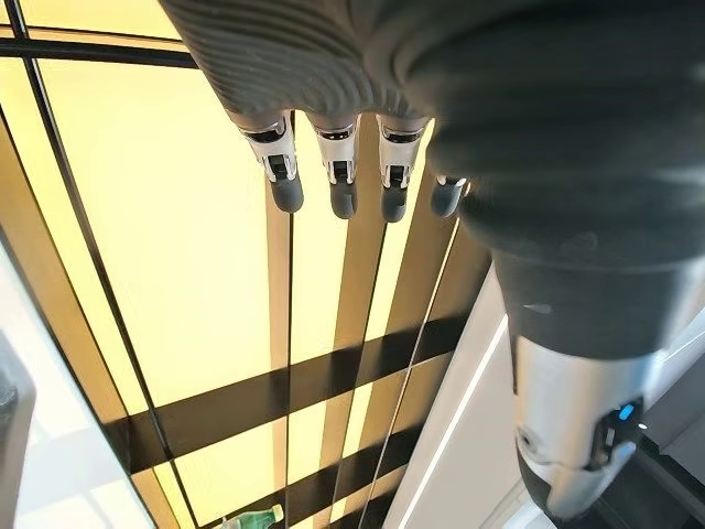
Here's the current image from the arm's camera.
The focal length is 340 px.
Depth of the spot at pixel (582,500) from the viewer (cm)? 8.1 centimetres.
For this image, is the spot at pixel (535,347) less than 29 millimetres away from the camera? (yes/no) No.
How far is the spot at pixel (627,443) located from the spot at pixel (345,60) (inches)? 3.7 inches.
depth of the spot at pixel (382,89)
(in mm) 68 millimetres.
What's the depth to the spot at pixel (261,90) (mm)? 74 millimetres.
